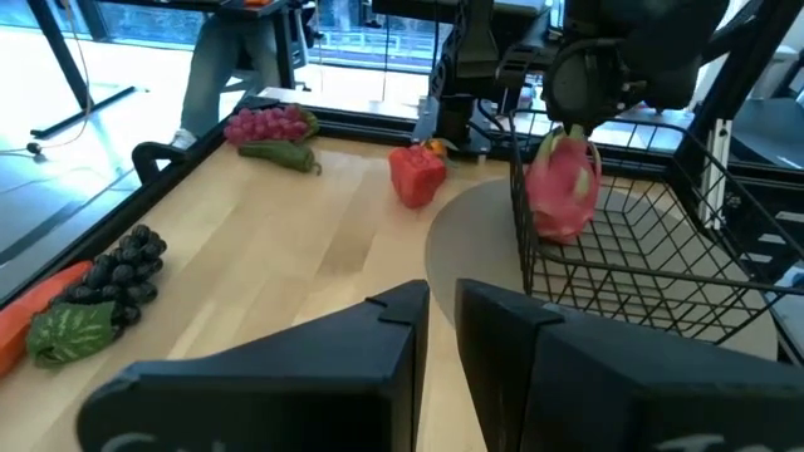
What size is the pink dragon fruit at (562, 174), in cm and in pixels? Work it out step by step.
Real span ≈ 13.1 cm
Edge pixels: (562, 132), (562, 242)
Apparent span = 242 - 132 = 110 px
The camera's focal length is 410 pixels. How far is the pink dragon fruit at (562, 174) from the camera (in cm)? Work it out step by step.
Depth = focal length × real span / apparent span = 410 × 13.1 / 110 = 48.8 cm
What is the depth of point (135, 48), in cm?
355.9
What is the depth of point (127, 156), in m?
2.32
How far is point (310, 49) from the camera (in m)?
3.05
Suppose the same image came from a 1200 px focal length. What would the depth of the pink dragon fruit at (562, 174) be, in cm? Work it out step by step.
Depth = focal length × real span / apparent span = 1200 × 13.1 / 110 = 142.9 cm
